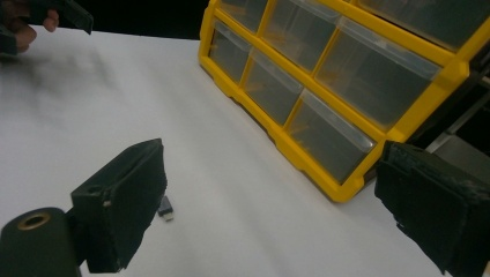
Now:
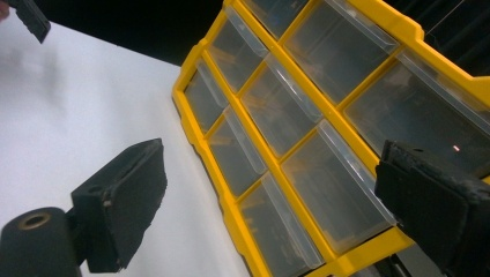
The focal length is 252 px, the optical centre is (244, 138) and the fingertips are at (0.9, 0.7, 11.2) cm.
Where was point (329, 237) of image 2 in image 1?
[376, 121]
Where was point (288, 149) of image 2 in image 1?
[317, 60]
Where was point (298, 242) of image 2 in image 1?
[349, 135]
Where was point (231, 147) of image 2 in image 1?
[265, 91]
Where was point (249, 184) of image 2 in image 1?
[290, 107]
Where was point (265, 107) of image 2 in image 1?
[285, 42]
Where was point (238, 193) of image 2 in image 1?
[283, 121]
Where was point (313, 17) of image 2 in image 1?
out of view
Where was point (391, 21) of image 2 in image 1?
out of view
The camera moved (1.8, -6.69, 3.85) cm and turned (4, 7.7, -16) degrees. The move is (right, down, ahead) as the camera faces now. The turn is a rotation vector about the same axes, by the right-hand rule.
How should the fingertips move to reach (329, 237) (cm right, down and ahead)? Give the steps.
Same point in image 1: (376, 121)
Lens distortion: small
Corrected for the turn = (376, 121) rotated by (-4, -7.7, 16) degrees = (333, 169)
Shift in y = 169 - 237 = -68 px
Pixels from centre = 169 - 138 = 31 px
Depth = (focal length * move down - pixels from centre * move ahead) / shift = (252 * (-6.69) - 31 * 3.85) / (-68) = (-1685.88 - 119.35) / (-68) = -1805.23 / (-68) = 26.5 cm
Right of the camera ≈ 9.1 cm
Down from the camera ≈ 10.6 cm
From the fingertips = (right, down, depth) - fingertips = (9.1, 10.6, 26.5) - (0.9, 0.7, 11.2) = (8.2, 9.9, 15.3) cm
Between the fingers? no
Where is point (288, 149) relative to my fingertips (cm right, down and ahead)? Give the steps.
Same point in image 1: (317, 60)
Lens distortion: small
Corrected for the turn = (317, 60) rotated by (-4, -7.7, 16) degrees = (296, 98)
Shift in y = 98 - 149 = -51 px
Pixels from centre = 98 - 138 = -40 px
Depth = (focal length * move down - pixels from centre * move ahead) / shift = (252 * (-6.69) - (-40) * 3.85) / (-51) = (-1685.88 - (-154)) / (-51) = -1531.88 / (-51) = 30.0 cm
Right of the camera = (x - centre x) * depth / focal length = (288 - 244) * 30.0 / 252 = 5.2 cm
Down from the camera = (y - centre y) * depth / focal length = (149 - 138) * 30.0 / 252 = 1.3 cm
From the fingertips = (right, down, depth) - fingertips = (5.2, 1.3, 30.0) - (0.9, 0.7, 11.2) = (4.3, 0.6, 18.8) cm
Between the fingers? no
